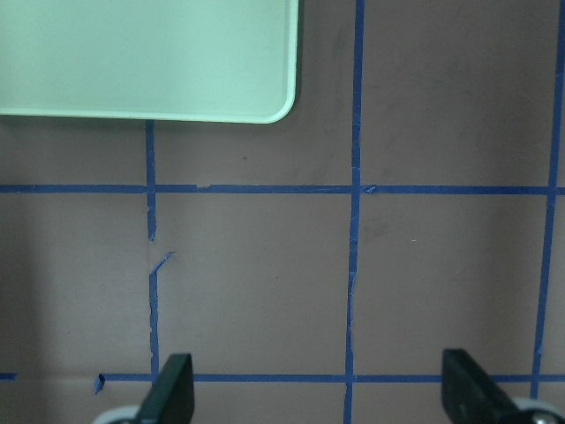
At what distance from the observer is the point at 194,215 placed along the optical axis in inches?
19.44

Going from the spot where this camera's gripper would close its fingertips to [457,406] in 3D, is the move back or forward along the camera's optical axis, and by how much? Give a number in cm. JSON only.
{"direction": "back", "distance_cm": 2.7}

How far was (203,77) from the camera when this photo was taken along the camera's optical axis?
47.2cm

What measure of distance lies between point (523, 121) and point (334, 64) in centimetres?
23.4

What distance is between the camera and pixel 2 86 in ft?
1.544

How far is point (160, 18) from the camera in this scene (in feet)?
1.516

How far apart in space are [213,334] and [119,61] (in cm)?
34.3

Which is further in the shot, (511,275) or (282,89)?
(511,275)

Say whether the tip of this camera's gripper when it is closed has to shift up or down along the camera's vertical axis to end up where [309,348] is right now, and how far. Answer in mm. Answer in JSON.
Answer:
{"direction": "down", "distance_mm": 112}

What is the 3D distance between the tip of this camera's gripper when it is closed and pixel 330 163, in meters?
0.351

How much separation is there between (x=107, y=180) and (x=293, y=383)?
34.1cm

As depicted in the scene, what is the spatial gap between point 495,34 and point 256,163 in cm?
31.5

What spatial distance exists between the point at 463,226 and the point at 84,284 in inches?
18.46

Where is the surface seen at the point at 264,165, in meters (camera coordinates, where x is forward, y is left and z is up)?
(0.487, 0.023, 0.057)

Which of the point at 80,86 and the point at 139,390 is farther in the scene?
the point at 139,390

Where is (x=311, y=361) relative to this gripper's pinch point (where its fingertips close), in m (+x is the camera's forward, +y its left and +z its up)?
(0.358, -0.023, -0.130)

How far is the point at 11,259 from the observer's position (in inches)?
19.58

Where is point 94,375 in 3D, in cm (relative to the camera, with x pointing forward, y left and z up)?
(51.8, 23.9, -20.6)

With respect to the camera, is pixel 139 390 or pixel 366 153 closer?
pixel 366 153

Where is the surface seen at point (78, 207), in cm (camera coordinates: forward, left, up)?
(49.0, 24.6, 0.8)

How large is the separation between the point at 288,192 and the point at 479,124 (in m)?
0.240

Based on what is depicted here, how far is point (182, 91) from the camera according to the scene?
474 millimetres

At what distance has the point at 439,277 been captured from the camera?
50.7cm

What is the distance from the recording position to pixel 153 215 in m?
0.493

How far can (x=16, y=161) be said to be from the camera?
0.482 metres
